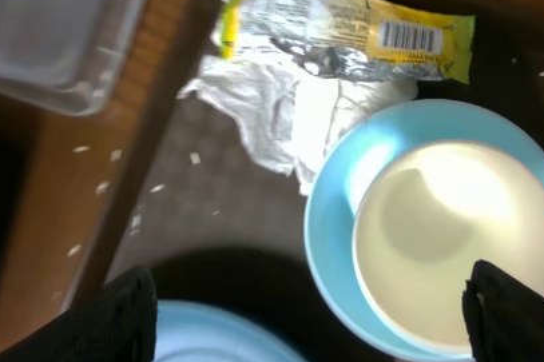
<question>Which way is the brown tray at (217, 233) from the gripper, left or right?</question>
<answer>left</answer>
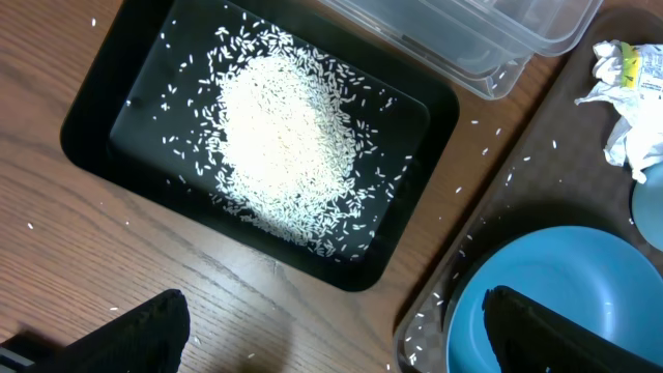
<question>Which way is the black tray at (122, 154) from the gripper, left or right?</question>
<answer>left</answer>
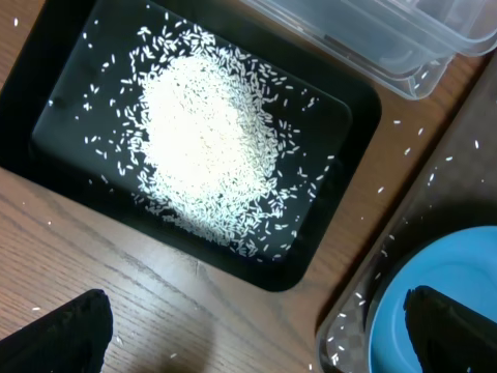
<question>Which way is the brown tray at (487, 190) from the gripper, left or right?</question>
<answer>right</answer>
